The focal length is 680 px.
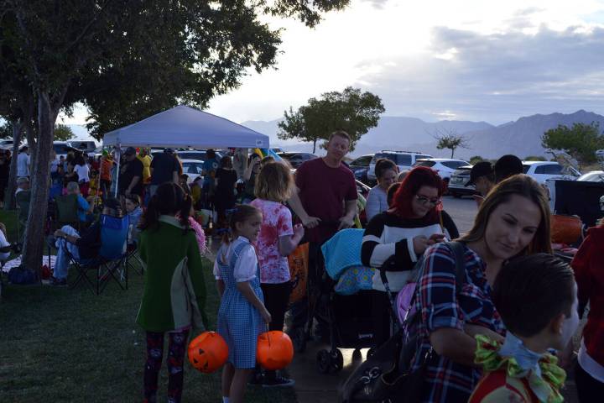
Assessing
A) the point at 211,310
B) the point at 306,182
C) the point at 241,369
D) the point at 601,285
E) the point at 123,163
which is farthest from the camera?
the point at 123,163

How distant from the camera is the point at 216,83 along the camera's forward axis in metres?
26.3

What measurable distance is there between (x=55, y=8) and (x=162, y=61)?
10.1 feet

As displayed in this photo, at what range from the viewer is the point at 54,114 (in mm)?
9617

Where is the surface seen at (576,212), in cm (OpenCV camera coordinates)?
(338, 14, 837)

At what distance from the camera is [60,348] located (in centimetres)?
659

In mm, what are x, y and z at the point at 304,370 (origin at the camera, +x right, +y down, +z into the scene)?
(26, 1508, 6070)

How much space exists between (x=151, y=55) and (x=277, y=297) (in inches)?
230

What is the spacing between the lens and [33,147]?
19922mm

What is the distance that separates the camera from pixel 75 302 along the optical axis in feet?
28.0

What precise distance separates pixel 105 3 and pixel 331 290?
5390 millimetres

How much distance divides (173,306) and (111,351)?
2207mm

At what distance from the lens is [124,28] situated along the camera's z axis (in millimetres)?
9383

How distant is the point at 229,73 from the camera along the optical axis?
2592 centimetres

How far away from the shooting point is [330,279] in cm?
596

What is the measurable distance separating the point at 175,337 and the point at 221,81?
22.3 meters

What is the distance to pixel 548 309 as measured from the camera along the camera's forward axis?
1944mm

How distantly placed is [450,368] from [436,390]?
0.30 ft

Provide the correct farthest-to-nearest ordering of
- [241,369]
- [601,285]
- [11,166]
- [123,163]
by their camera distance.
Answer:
[11,166] → [123,163] → [241,369] → [601,285]

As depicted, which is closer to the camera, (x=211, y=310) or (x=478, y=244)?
(x=478, y=244)

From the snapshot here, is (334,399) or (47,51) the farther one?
(47,51)

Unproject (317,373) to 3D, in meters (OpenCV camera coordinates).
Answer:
(0.14, 1.52, 6.02)

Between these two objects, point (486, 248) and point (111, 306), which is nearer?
point (486, 248)
